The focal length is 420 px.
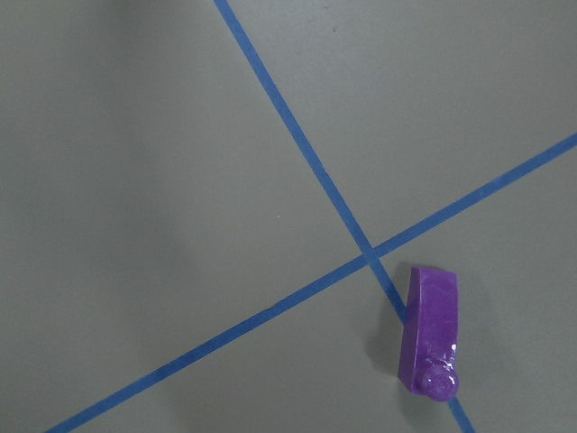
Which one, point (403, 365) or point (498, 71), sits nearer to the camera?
point (403, 365)

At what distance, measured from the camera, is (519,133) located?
1.185ft

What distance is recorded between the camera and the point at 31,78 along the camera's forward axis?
37.2 centimetres

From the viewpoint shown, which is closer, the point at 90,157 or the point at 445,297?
the point at 445,297

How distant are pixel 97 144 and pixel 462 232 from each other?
325 millimetres

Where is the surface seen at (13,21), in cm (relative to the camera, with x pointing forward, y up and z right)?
(37.5, 17.8, -24.9)

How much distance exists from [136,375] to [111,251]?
0.356ft

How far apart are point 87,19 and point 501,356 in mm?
464

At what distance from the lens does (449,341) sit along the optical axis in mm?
319

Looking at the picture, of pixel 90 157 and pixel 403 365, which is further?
pixel 90 157

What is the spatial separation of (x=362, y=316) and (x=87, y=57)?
33.2 cm

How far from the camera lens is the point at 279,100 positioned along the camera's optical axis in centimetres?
36.7

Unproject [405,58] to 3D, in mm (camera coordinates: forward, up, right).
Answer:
(367, 141, 102)

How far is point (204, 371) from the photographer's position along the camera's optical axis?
1.169 ft

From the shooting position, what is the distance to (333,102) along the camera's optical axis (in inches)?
14.40

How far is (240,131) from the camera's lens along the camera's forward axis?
1.201 ft

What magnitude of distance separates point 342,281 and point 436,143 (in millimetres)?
144

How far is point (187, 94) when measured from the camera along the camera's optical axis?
1.209 ft

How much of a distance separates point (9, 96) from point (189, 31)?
0.171m

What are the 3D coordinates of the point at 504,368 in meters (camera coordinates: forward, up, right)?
(0.352, -0.126, 0.181)

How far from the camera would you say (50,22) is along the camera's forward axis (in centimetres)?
37.4
